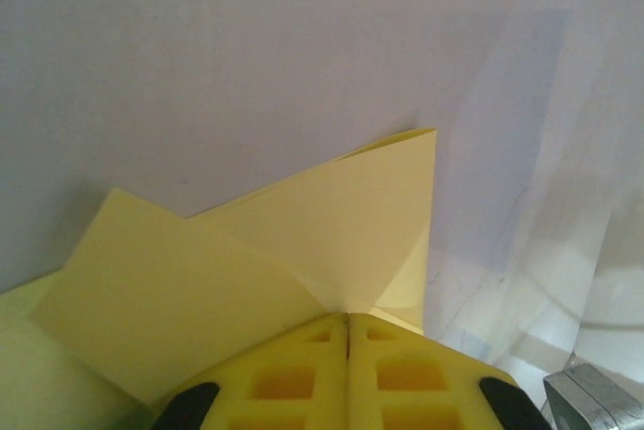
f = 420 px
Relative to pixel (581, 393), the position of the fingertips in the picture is higher.
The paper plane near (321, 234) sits 3 centimeters from the gripper's fingertips.
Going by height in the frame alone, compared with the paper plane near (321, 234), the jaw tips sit lower.
